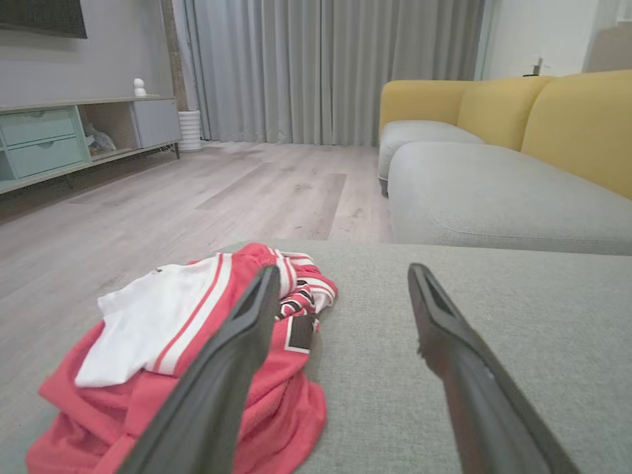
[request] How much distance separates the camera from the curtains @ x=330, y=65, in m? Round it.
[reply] 3.4 meters from the camera.
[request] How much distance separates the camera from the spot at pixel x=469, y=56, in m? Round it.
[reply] 3.2 meters from the camera.
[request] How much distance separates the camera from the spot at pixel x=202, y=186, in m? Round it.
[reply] 2.1 meters from the camera.
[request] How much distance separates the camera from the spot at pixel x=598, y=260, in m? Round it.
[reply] 0.4 meters from the camera.
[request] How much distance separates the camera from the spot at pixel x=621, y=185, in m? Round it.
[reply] 0.8 meters from the camera.
